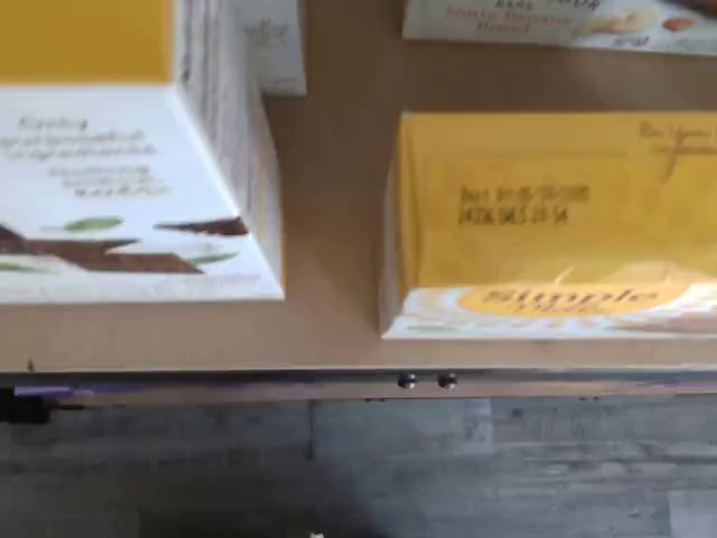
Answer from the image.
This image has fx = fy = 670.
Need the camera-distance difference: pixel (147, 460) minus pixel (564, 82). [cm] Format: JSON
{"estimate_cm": 66.4}
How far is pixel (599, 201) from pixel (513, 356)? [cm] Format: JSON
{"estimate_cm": 13.6}
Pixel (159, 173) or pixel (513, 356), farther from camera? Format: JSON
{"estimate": "pixel (513, 356)"}
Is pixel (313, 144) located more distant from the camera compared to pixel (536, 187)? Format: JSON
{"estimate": true}
